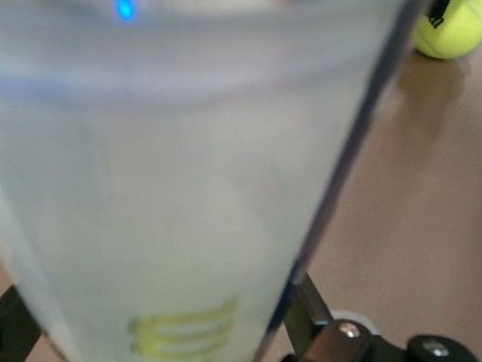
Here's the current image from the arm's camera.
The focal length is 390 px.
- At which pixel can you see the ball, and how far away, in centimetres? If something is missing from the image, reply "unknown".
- x=452, y=24, 37 cm
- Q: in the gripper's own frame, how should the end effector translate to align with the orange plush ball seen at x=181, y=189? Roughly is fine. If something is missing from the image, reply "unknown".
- unknown
